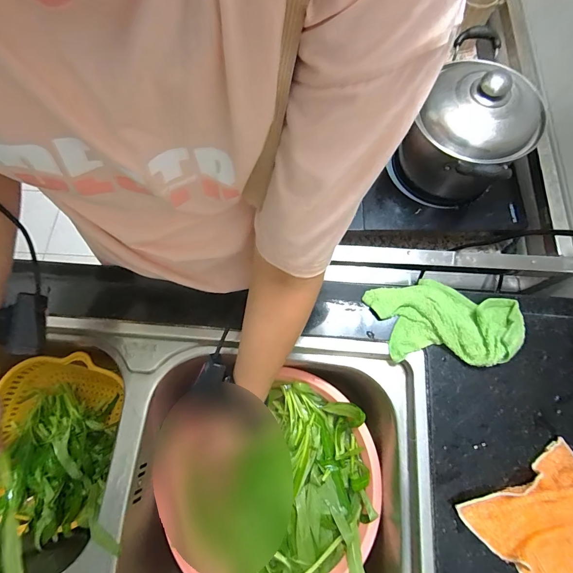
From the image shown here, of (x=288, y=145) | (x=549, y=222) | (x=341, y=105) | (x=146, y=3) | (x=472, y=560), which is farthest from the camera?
(x=549, y=222)

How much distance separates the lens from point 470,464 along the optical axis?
389 mm

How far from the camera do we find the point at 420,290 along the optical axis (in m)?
0.445

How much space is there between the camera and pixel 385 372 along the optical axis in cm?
44.4

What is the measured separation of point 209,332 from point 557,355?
0.456 m

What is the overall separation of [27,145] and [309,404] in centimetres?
45.5

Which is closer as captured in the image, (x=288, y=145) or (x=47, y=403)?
(x=288, y=145)

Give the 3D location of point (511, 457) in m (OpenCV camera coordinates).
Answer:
(0.267, 0.202, 0.392)

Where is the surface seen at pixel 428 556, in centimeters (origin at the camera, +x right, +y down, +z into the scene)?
(15.7, 30.1, 36.9)

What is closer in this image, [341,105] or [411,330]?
[341,105]

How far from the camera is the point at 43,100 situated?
0.171 metres

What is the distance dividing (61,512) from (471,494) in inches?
22.55

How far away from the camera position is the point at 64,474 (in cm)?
50.9

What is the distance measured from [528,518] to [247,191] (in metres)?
0.456

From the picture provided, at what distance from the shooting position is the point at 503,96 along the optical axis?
0.455 meters

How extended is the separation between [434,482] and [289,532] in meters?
0.222

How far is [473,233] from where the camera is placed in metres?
0.598

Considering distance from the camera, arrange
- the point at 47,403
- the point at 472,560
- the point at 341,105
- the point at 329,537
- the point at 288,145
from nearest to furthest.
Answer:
the point at 341,105 < the point at 288,145 < the point at 472,560 < the point at 329,537 < the point at 47,403

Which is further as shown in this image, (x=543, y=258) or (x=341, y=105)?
(x=543, y=258)

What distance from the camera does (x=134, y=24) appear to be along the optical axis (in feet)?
0.495

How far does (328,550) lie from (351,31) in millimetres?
576

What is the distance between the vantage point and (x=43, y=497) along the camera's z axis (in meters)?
0.507

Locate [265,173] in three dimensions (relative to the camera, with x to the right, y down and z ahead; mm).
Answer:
(-15, -84, 245)
